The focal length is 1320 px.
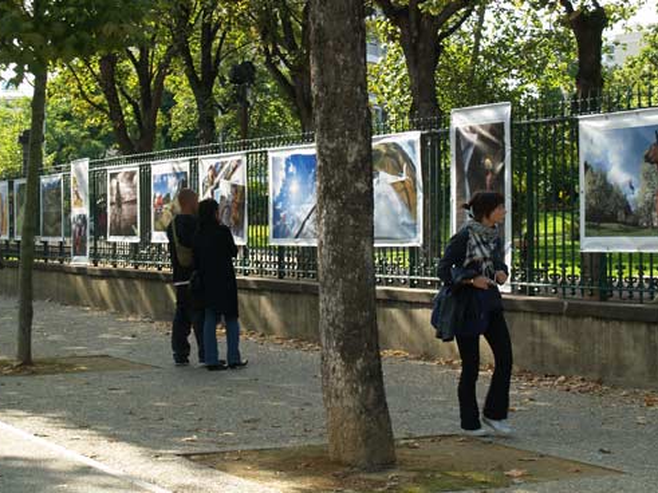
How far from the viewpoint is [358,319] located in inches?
314

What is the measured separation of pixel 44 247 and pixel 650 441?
1994 centimetres

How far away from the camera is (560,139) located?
41.9 ft

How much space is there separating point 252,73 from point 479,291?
16159 millimetres

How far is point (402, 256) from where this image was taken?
595 inches

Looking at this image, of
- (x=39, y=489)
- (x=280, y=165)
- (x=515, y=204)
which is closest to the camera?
(x=39, y=489)

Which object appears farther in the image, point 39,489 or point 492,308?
point 492,308

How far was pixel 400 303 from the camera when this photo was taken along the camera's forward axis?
14843 millimetres

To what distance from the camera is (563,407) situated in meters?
10.6

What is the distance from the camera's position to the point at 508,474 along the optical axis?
7724mm

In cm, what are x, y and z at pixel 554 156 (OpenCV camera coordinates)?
(220, -88, 1289)

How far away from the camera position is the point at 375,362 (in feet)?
26.3

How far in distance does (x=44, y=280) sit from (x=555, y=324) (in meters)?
16.0

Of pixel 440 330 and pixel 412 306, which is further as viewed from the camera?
pixel 412 306

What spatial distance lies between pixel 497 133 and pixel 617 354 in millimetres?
2879

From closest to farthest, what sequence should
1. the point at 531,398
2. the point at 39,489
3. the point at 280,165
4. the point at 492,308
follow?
1. the point at 39,489
2. the point at 492,308
3. the point at 531,398
4. the point at 280,165

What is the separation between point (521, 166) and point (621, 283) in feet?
5.85

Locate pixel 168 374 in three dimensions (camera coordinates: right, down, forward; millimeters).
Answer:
(-1621, 1290, 13252)

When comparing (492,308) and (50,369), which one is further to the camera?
(50,369)

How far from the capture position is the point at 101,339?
1747 centimetres

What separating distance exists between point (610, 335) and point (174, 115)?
4212 centimetres

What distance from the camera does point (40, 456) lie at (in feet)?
27.4

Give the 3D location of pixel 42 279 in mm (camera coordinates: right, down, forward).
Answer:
(-5816, 666, 26638)
